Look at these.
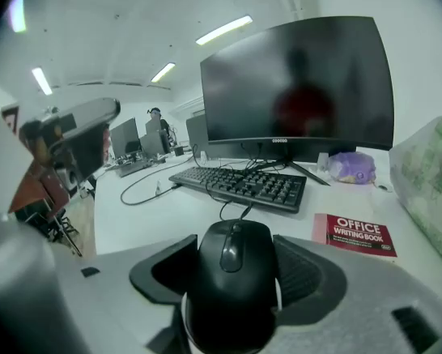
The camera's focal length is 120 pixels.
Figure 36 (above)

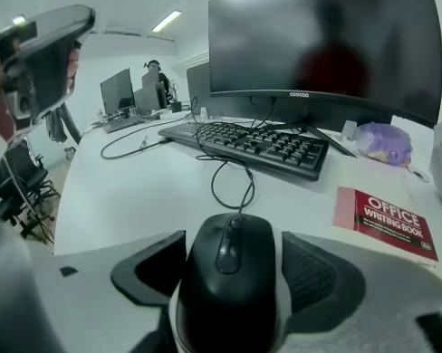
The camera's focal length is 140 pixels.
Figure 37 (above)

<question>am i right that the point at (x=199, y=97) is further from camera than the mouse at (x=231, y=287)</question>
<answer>Yes</answer>
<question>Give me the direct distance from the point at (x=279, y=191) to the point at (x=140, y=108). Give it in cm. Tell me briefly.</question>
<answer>147.4 cm</answer>
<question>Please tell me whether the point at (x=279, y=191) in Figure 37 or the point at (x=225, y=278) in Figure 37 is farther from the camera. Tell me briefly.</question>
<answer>the point at (x=279, y=191) in Figure 37</answer>
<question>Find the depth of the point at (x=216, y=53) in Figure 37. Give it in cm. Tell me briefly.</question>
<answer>About 34.5 cm from the camera.</answer>
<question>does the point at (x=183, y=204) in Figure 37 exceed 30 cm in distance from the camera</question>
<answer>No</answer>
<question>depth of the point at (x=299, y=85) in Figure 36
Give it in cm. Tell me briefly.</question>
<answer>Approximately 24.1 cm.</answer>
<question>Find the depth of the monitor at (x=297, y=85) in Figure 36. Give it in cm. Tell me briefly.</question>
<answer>Close to 24.4 cm.</answer>
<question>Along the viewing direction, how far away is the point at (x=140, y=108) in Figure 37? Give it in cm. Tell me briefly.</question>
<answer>114.7 cm, roughly.</answer>
